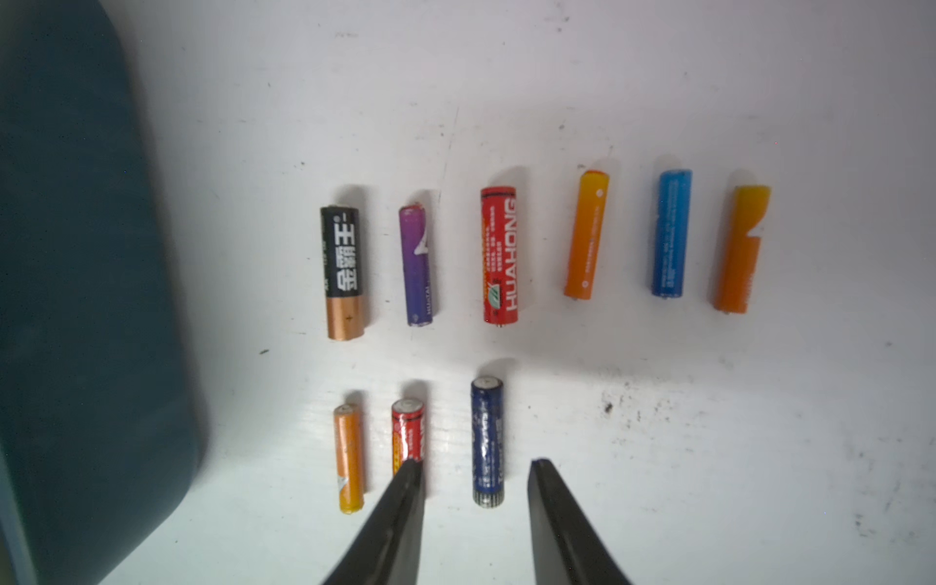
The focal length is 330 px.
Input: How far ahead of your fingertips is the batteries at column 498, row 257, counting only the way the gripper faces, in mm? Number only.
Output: 48
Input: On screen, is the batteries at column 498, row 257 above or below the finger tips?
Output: above
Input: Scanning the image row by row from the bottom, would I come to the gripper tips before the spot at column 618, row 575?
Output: no
